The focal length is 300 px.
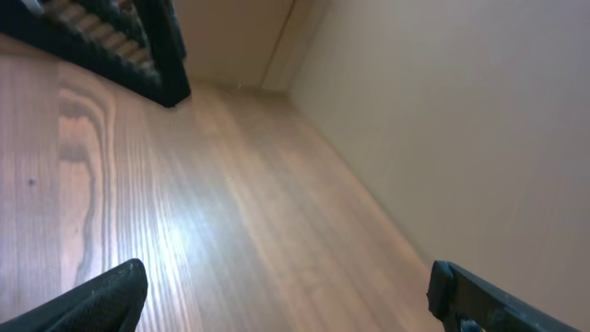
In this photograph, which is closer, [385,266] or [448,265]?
[448,265]

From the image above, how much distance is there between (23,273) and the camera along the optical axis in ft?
1.160

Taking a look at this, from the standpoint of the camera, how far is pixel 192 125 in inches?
27.50

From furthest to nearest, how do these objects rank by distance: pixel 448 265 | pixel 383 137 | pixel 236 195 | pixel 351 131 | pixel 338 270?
pixel 351 131, pixel 383 137, pixel 236 195, pixel 338 270, pixel 448 265

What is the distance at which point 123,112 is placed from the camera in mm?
636

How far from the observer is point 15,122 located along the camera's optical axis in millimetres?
507

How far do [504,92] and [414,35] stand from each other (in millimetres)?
237

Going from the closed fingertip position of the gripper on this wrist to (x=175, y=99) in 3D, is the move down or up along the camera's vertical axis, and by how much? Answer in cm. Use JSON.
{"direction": "up", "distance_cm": 6.6}

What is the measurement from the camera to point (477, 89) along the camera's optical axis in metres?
0.581

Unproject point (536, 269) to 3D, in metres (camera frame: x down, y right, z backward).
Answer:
(0.184, 0.431, -0.521)

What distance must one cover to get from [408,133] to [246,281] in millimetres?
494

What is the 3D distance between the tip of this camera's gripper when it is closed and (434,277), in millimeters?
46

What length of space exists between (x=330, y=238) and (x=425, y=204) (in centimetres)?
24.4

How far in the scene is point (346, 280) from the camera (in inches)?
21.41

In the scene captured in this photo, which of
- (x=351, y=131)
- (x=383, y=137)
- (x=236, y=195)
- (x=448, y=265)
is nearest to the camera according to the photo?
(x=448, y=265)

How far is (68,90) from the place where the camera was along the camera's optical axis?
618 millimetres

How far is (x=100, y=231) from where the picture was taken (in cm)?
42.8

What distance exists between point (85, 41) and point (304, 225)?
530 mm

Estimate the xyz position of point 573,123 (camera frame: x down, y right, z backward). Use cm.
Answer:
(-6.7, 45.2, -47.5)

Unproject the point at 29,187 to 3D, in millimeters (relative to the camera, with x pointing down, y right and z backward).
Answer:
(33, -384, -433)

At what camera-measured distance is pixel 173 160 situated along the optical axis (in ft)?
1.937

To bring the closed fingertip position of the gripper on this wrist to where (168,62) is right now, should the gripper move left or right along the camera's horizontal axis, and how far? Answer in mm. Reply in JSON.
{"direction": "left", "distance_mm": 54}

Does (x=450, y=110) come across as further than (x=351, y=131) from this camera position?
No

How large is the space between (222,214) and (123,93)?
1.286 ft

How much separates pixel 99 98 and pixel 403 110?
2.250ft

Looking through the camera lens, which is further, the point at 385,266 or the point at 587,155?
the point at 385,266

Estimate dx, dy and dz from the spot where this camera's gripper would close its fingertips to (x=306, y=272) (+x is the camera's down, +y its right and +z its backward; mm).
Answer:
(153, 25, -427)
